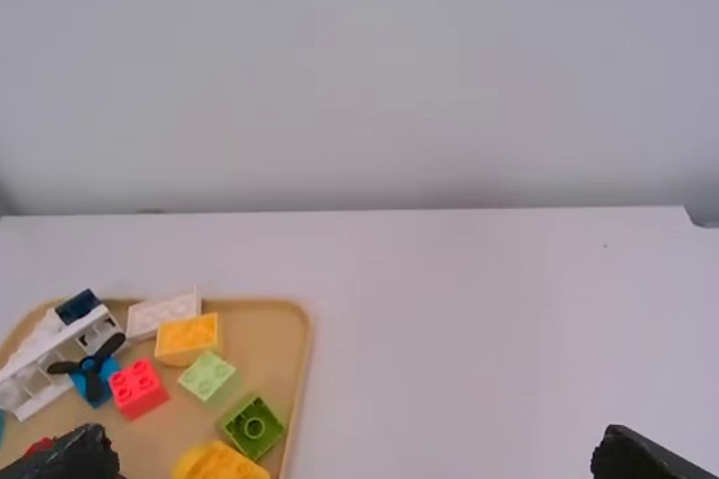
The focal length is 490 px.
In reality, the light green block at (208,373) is 3 centimeters wide.
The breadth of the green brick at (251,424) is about 4 centimeters.
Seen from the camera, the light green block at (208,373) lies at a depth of 36 centimeters.
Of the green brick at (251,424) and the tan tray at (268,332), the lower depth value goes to the green brick.
